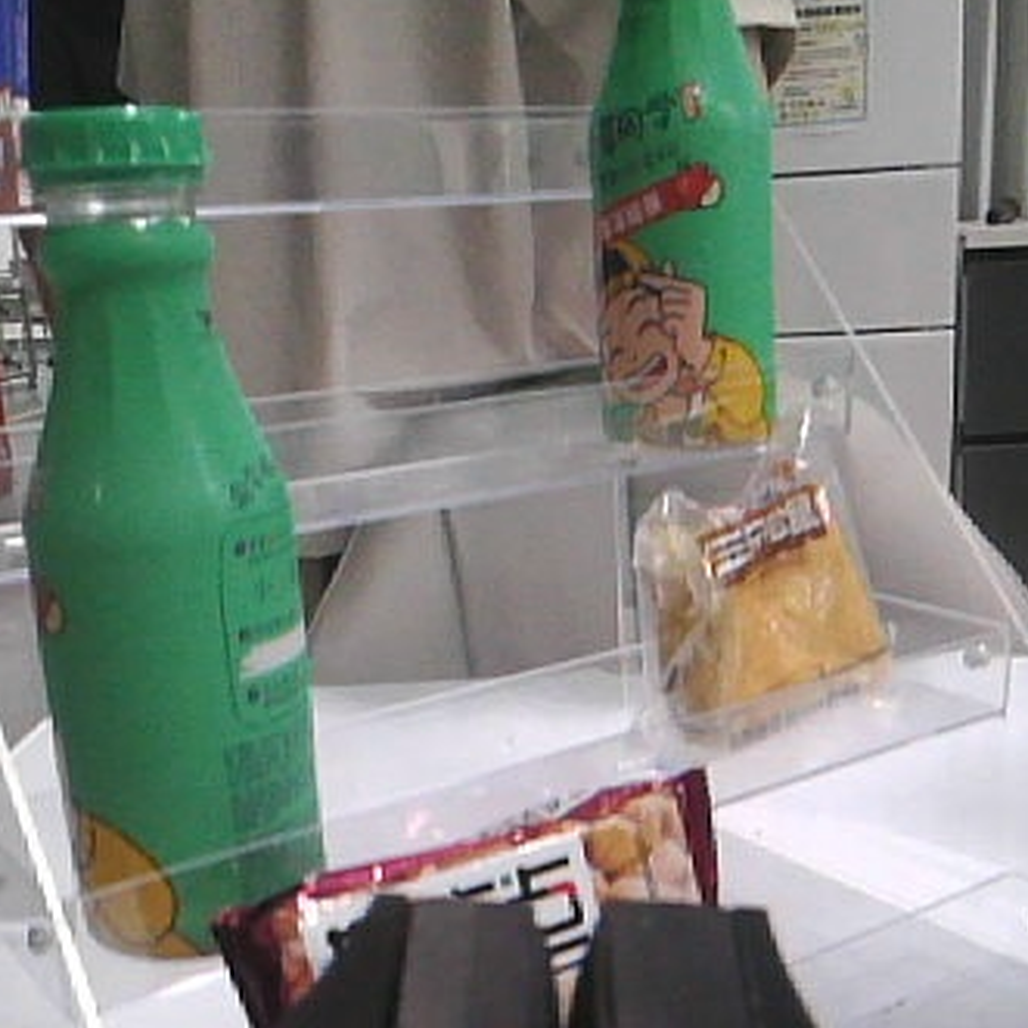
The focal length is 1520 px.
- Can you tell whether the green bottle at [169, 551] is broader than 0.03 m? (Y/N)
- Y
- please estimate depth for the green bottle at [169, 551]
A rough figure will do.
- 14 in
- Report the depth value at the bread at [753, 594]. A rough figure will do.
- 19 in
